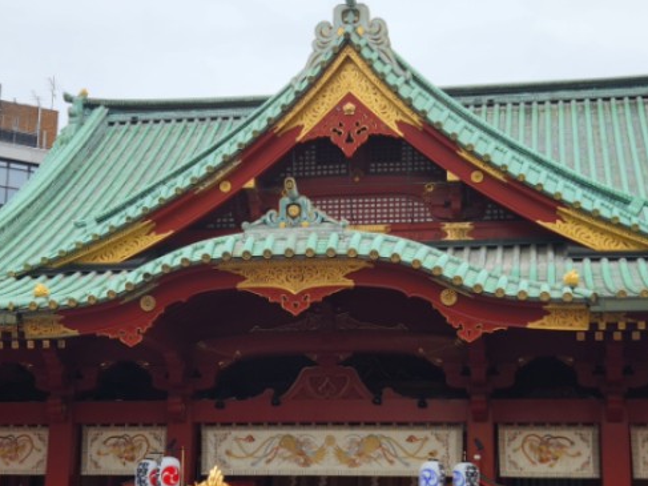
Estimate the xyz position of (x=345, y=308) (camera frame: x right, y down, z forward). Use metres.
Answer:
(0.29, 0.90, 15.29)

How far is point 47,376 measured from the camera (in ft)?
51.7

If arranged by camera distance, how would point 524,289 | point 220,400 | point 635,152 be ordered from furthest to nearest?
point 635,152 → point 220,400 → point 524,289

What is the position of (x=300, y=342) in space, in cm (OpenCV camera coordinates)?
(-33, 138, 1539)

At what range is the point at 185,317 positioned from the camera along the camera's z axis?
15086 millimetres

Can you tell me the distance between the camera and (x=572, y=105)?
20740 millimetres

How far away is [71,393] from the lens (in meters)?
15.9

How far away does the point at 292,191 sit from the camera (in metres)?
14.3

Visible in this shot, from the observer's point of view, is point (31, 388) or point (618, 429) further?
point (31, 388)

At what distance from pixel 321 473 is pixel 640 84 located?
33.5ft

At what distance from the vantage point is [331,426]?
1508cm

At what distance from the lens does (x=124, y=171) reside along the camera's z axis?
20.9 meters

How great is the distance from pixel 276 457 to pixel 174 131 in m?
9.18

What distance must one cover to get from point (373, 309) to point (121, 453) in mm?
4183

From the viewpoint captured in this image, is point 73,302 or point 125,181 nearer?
point 73,302

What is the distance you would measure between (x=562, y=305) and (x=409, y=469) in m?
3.35

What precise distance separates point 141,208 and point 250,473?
397 centimetres

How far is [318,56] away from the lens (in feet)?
51.3

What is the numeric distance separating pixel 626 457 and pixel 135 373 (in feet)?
24.1

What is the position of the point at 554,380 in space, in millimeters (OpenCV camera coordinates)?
(3247, 1933, 15585)

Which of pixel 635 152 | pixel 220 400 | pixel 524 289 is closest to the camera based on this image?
pixel 524 289

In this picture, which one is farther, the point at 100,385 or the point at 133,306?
the point at 100,385

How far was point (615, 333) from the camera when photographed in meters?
13.4
